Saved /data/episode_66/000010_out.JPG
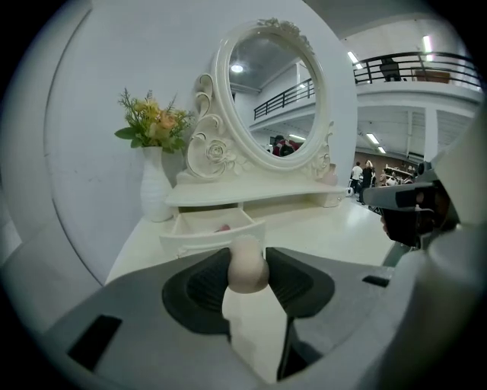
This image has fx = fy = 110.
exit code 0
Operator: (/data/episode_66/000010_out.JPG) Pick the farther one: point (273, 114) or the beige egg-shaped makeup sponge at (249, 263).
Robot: Looks like point (273, 114).
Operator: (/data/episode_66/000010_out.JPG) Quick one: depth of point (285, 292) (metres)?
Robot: Close to 0.06 m.
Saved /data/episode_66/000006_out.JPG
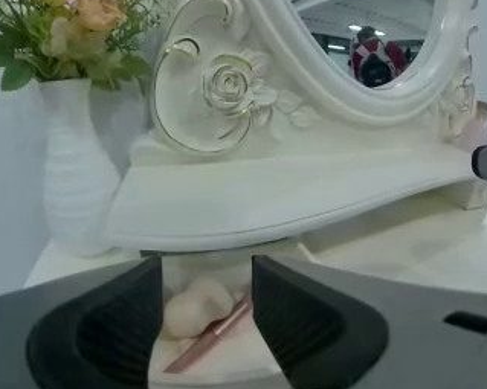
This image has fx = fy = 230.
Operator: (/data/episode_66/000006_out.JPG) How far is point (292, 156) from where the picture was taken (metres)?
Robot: Point (292, 156) sits about 0.32 m away.
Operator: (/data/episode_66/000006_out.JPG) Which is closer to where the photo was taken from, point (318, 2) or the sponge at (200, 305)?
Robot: I'd say the sponge at (200, 305).
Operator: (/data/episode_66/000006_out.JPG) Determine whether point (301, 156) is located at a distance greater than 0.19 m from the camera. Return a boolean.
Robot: True
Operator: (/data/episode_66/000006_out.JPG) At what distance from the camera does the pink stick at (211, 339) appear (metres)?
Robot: Close to 0.18 m.
